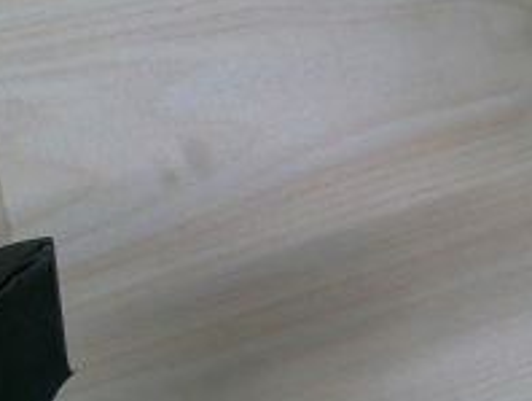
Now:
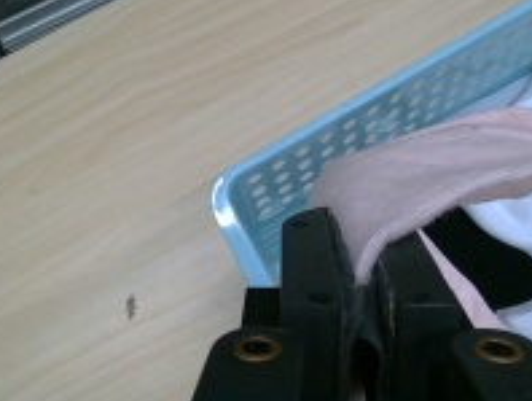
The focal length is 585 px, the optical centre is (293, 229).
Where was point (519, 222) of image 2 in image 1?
out of view
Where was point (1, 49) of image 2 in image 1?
out of view
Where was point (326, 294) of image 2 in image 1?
on the gripper
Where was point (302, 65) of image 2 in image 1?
out of view
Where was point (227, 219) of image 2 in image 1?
out of view
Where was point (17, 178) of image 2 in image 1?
out of view
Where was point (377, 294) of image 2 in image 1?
on the gripper
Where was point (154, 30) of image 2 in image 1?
out of view
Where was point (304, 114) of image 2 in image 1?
out of view
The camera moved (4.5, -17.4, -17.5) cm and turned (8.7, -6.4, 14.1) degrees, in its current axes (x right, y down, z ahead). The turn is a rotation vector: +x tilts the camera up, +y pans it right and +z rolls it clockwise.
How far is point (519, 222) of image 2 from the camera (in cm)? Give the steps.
Same point in image 1: out of view, so can't triangulate
Depth by eye ≈ 33.7 cm
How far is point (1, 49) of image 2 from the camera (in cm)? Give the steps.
Same point in image 1: out of view, so can't triangulate
Depth by eye ≈ 120.4 cm
